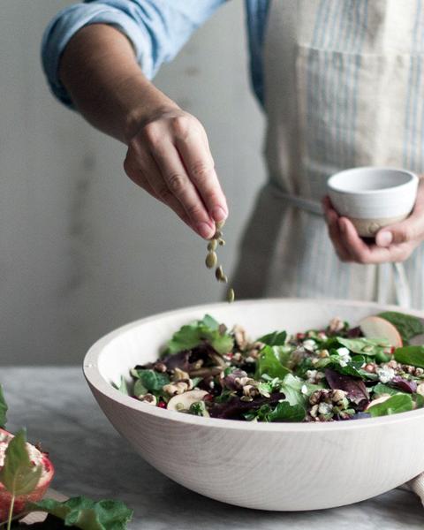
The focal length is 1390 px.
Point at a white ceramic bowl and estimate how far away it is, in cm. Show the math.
Position in the image: (373, 196)
Endpoints: (329, 197), (416, 195)
Apparent size = sqrt((416 - 329)^2 + (197 - 195)^2) = 87 px
Real size ≈ 9.7 cm
Depth = focal length * real size / apparent size = 1390 * 9.7 / 87 = 155.0 cm
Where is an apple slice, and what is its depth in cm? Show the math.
Position in the image: (381, 330)
Endpoints: (361, 320), (402, 342)
Apparent size = sqrt((402 - 361)^2 + (342 - 320)^2) = 47 px
Real size ≈ 4.9 cm
Depth = focal length * real size / apparent size = 1390 * 4.9 / 47 = 144.9 cm
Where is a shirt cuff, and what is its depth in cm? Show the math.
Position in the image: (76, 24)
Endpoints: (41, 51), (142, 28)
Apparent size = sqrt((142 - 41)^2 + (51 - 28)^2) = 104 px
Real size ≈ 12.5 cm
Depth = focal length * real size / apparent size = 1390 * 12.5 / 104 = 167.1 cm
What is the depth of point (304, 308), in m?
1.520
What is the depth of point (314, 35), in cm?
171.9
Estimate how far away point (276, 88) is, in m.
1.766
